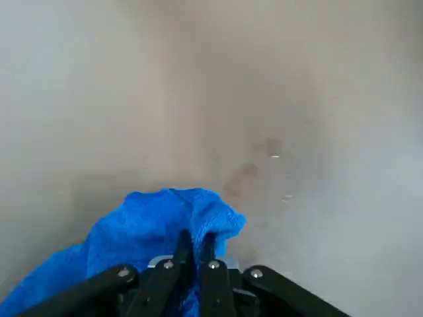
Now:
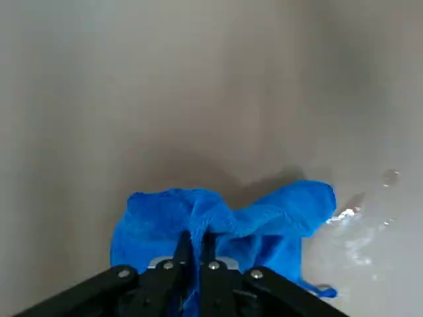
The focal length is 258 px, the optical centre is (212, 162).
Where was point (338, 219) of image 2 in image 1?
hidden
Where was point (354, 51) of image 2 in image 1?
[187, 26]
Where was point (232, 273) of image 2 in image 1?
on the gripper
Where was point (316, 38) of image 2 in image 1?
[142, 14]
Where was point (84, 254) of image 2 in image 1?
out of view
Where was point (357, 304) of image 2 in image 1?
hidden
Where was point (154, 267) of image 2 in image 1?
on the gripper
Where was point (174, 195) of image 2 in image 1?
moved
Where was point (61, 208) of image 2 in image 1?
out of view
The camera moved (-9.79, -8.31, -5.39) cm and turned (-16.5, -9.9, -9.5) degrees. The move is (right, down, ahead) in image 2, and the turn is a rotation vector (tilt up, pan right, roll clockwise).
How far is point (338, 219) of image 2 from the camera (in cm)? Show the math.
Same point in image 1: hidden, so can't triangulate
Depth ≈ 26.1 cm
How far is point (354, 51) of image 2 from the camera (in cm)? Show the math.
Same point in image 1: (187, 26)
Lens distortion: small
With the camera's turn undone = (187, 26) rotated by (16.5, 9.9, 9.5) degrees = (267, -90)
Shift in y = -90 - 51 = -141 px
Pixels from centre = -90 - 162 = -252 px
Depth = (focal length * move down - pixels from centre * move ahead) / shift = (258 * (-8.31) - (-252) * (-5.39)) / (-141) = (-2143.98 - 1358.28) / (-141) = -3502.26 / (-141) = 24.8 cm
